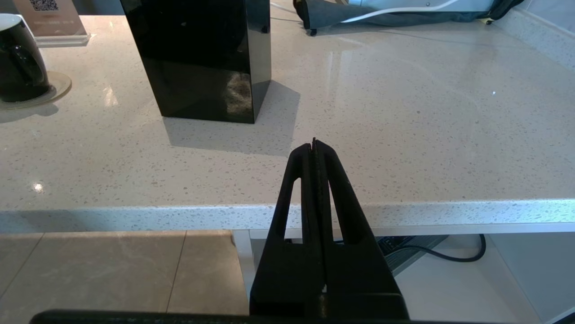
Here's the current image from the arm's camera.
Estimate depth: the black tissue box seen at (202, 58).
About 0.321 m
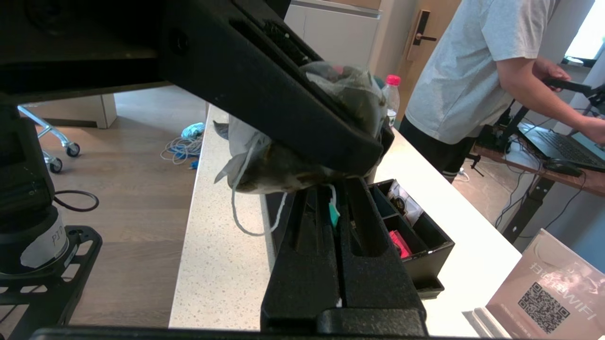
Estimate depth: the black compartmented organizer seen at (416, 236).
About 0.437 m
